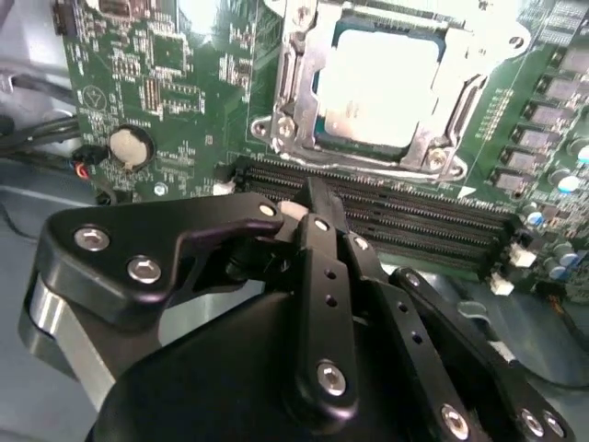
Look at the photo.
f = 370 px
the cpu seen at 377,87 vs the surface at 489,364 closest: the surface at 489,364
